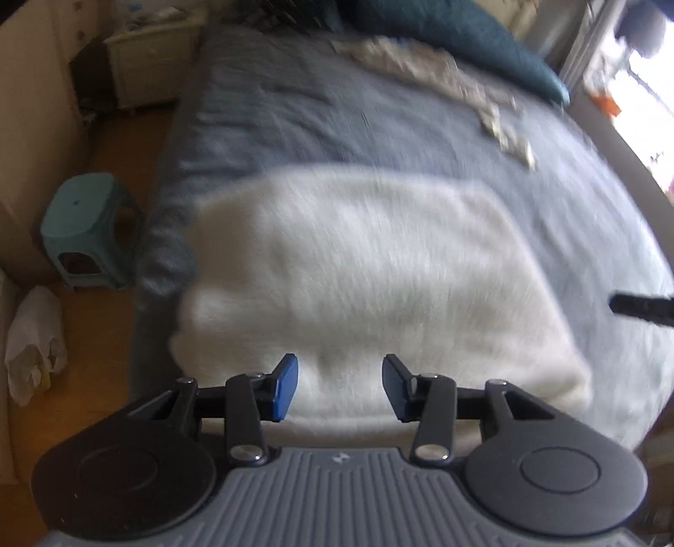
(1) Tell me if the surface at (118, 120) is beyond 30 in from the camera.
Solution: yes
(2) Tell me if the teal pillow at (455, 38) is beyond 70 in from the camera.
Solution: no
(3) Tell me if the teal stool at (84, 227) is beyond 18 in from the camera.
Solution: yes
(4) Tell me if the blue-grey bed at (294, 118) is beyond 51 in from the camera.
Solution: no
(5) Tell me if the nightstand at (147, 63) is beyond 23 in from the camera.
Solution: yes
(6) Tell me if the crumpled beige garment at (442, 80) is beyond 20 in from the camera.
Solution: yes
